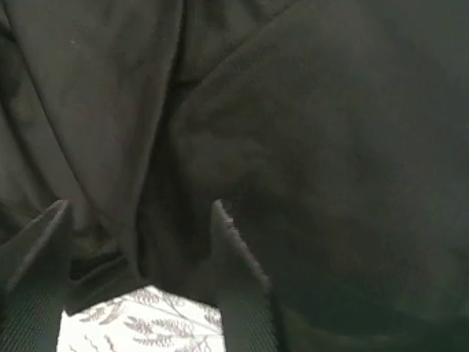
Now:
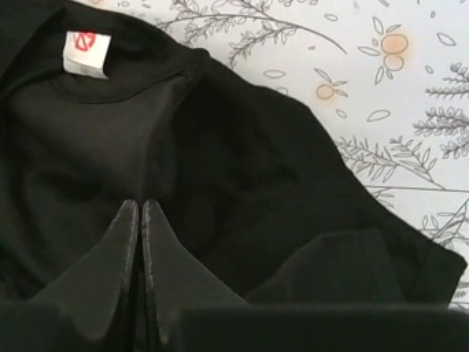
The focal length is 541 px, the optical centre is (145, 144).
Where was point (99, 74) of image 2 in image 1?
out of view
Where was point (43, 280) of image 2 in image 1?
[10, 28]
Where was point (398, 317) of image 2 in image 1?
on the gripper
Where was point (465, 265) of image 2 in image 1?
out of view
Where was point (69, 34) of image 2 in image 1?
out of view
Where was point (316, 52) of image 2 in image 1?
out of view
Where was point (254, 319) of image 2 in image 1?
on the gripper
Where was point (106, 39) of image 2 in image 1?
out of view
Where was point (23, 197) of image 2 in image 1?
out of view
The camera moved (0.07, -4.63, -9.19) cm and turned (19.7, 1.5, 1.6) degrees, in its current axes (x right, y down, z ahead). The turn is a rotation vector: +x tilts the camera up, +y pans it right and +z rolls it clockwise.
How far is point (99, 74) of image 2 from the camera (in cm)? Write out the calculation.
Match in image 1: out of view, so can't triangulate
Depth by eye ~ 29.6 cm
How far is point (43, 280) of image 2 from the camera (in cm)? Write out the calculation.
Match in image 1: (10, 28)
Lens distortion: small
Corrected for the turn = (10, 28) rotated by (-19.7, -1.5, -1.6) degrees = (-4, 220)
Parallax in y = 220 - 280 = -60 px
Pixels from centre = 220 - 144 = 76 px
Depth = (focal length * move down - pixels from centre * move ahead) / parallax = (541 * (-4.63) - 76 * (-9.19)) / (-60) = (-2504.83 - (-698.44)) / (-60) = -1806.39 / (-60) = 30.1 cm
